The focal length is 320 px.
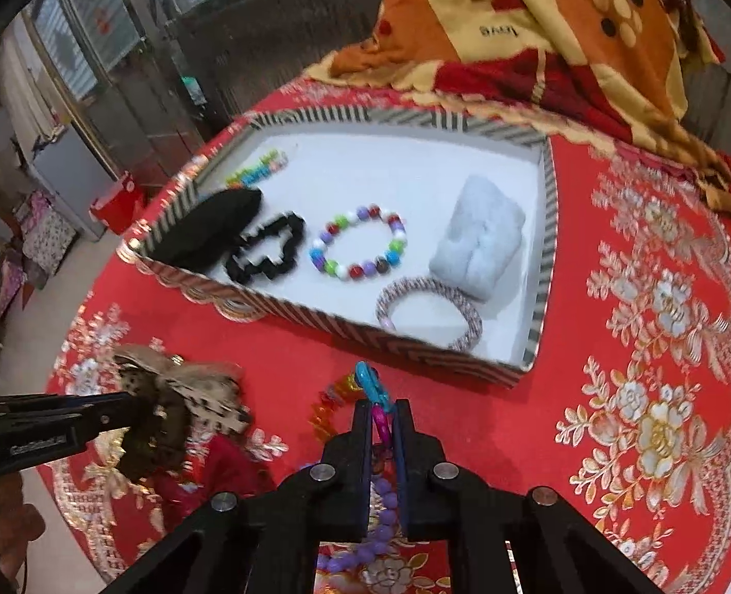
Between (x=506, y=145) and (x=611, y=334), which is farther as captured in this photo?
(x=506, y=145)

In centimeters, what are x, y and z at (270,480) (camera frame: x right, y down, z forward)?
(-5.7, 10.5, 15.6)

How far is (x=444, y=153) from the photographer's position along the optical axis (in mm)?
276

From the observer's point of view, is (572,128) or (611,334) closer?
(611,334)

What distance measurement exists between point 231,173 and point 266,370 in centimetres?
24.8

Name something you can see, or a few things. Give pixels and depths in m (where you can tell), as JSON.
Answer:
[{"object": "black scrunchie", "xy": [269, 252], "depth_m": 0.246}, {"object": "multicoloured bead bracelet", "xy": [359, 244]}, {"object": "patterned orange blanket", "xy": [526, 35]}, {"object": "twisted bangle", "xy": [428, 314]}, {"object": "striped tray", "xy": [320, 319], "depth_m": 0.177}, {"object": "black pouch", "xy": [207, 236], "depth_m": 0.231}]

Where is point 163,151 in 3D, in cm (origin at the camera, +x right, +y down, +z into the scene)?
(-104.7, -78.7, 128.7)

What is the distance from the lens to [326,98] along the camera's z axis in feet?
1.336

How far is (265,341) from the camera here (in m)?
0.207

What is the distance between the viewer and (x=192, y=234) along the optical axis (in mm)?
223

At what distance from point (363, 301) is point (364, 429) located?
4.78 inches

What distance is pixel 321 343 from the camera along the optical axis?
0.654 feet

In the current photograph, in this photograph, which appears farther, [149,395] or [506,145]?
[506,145]

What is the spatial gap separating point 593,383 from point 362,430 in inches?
6.13

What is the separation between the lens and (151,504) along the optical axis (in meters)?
0.156

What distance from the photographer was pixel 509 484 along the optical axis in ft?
0.449

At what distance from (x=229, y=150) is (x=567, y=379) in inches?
15.18

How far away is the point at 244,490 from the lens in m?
0.137
